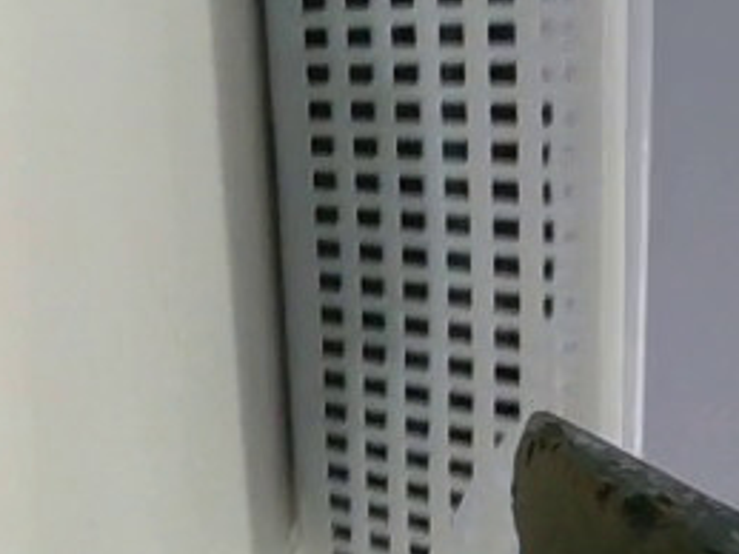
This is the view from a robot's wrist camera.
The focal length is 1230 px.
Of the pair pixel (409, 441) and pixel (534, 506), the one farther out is pixel (409, 441).
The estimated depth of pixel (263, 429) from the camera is 36.3 cm.
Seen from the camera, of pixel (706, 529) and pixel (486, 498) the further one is pixel (486, 498).
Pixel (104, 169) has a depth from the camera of 25.2 cm.
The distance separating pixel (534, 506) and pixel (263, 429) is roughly 22.6 cm.
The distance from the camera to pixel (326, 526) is 39.8 cm.
